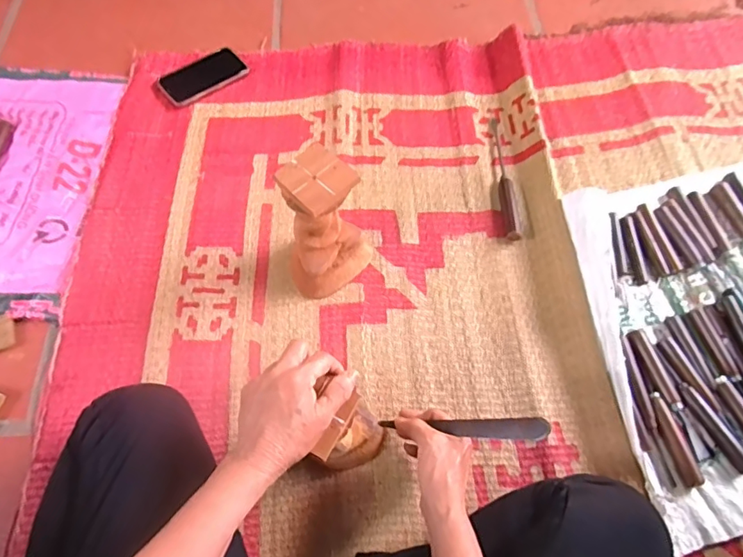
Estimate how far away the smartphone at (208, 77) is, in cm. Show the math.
Edge pixels: (164, 96), (239, 58)
True span parallel to the image plane ≈ 15.1 cm
Span in pixels = √((239 − 164)² + (96 − 58)²) = 84 px
Focal length ≈ 510 px
Distance from the camera = focal length × true span / span in pixels = 510 × 15.1 / 84 = 91.7 cm
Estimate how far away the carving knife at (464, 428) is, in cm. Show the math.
Edge pixels: (380, 426), (551, 427)
True span parallel to the image plane ≈ 18.5 cm
Span in pixels = √((551 − 380)² + (427 − 426)²) = 171 px
Distance from the camera = focal length × true span / span in pixels = 510 × 18.5 / 171 = 55.2 cm
